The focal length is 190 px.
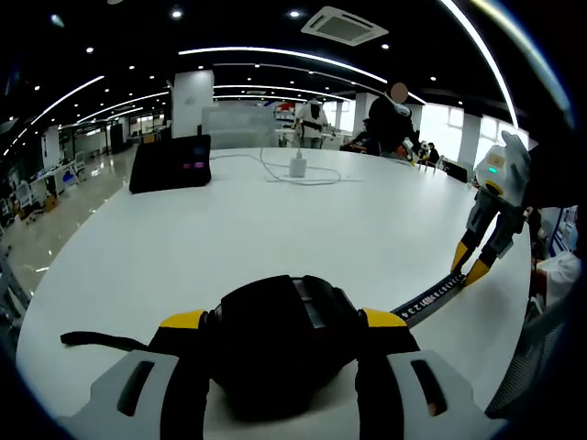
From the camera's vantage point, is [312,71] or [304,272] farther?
[312,71]

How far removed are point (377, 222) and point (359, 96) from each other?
635.9 cm

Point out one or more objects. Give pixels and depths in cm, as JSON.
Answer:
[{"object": "case", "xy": [280, 339], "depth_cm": 6.7}]

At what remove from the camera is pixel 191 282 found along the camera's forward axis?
0.602ft

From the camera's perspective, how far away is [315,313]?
0.242 feet

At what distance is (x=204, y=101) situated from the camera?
3544mm

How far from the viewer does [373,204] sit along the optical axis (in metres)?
0.405

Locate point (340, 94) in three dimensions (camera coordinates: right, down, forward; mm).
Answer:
(1652, -4125, 5104)

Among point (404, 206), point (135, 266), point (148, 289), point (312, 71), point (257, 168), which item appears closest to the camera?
point (148, 289)

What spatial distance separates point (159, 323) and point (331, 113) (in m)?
6.491

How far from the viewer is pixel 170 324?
0.253 feet

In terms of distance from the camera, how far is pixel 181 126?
3.560 meters

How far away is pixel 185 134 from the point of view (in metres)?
3.698

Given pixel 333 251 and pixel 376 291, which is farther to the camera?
pixel 333 251

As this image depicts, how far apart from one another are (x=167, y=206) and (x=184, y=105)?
4564 mm

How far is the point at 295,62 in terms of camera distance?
11.276 ft

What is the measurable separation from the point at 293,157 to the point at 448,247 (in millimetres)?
698

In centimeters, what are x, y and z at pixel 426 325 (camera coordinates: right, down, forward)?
(14.3, 10.7, 14.3)
